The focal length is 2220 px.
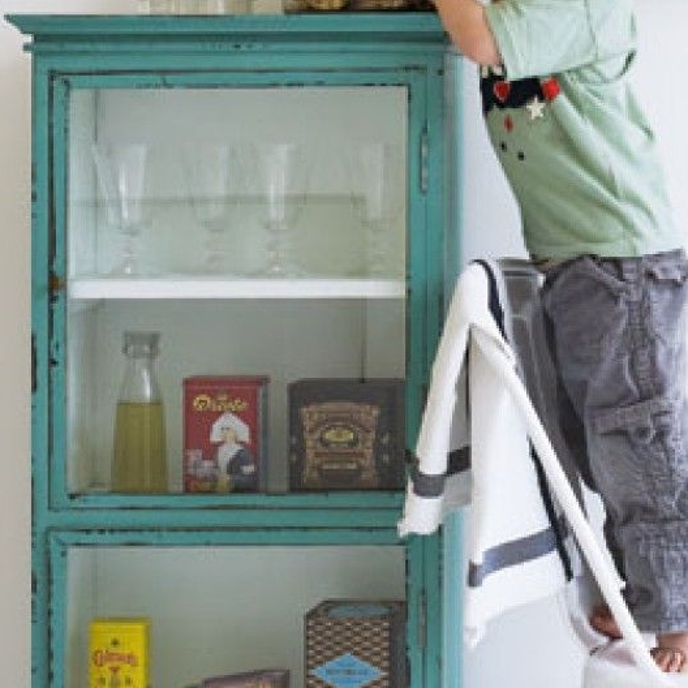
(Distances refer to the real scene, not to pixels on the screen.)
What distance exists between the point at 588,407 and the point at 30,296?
2.47 ft

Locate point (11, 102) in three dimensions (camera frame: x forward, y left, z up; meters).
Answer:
(2.95, 0.44, 0.32)

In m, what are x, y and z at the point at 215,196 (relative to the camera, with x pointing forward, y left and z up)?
(2.65, 0.15, 0.18)

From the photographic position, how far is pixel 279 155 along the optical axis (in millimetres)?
2643

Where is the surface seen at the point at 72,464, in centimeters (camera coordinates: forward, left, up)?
(266, 33, -14)

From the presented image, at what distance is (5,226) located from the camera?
116 inches

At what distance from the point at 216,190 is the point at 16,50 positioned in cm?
46

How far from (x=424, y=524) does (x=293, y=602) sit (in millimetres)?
265

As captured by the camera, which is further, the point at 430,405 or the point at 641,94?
the point at 641,94

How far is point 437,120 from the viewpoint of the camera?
261 cm

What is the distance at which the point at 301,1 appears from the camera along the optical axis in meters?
2.66

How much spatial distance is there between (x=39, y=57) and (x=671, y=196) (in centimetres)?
85

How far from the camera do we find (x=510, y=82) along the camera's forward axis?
257 centimetres

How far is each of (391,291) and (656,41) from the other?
557 mm

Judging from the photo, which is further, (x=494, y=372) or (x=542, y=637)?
(x=542, y=637)

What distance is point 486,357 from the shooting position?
240 cm

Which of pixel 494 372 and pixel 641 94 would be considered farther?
pixel 641 94

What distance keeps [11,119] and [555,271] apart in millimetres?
812

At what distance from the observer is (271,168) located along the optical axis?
2644mm

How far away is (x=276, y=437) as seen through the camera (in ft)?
8.71

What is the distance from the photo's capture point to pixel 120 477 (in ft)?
8.74
